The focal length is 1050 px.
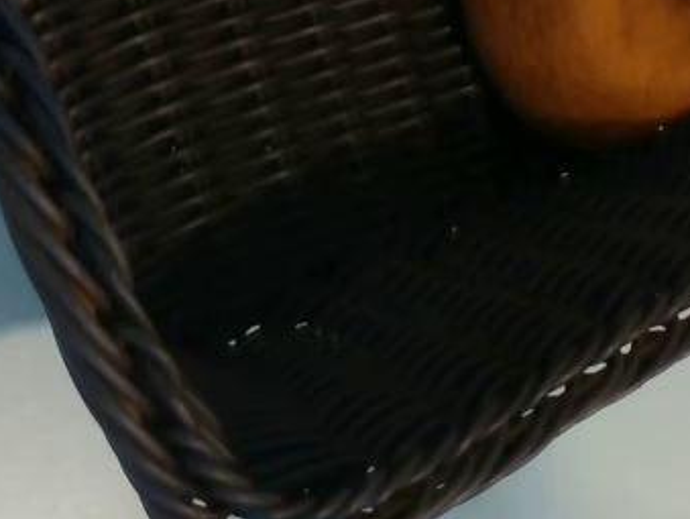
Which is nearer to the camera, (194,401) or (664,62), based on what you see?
(194,401)

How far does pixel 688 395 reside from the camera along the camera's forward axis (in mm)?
393

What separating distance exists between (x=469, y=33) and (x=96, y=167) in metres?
0.12

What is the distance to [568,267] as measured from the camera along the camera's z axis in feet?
0.93

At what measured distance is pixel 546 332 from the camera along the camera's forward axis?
0.25 meters

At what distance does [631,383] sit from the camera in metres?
0.25

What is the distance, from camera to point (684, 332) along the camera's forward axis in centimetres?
25.6

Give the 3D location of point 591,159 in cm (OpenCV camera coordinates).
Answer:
(8.2, -3.3, 34.7)

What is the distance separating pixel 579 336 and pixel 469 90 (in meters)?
0.12

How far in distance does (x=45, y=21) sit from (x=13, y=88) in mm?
91

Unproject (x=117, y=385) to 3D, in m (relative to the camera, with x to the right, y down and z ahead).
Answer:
(-0.042, 0.023, 0.197)

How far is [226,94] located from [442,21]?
77mm

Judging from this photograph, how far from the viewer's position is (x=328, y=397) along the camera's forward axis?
25.2 cm

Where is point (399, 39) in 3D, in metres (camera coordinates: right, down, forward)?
(0.017, -0.067, 0.323)

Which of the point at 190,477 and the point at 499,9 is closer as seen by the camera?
the point at 190,477

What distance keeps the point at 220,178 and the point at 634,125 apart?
0.416 feet

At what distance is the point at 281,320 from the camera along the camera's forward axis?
304 millimetres

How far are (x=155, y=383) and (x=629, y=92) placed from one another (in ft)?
0.57

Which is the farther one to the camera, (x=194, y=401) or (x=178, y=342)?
(x=178, y=342)

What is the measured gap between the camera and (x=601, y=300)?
261 mm

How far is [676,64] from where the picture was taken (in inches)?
11.91
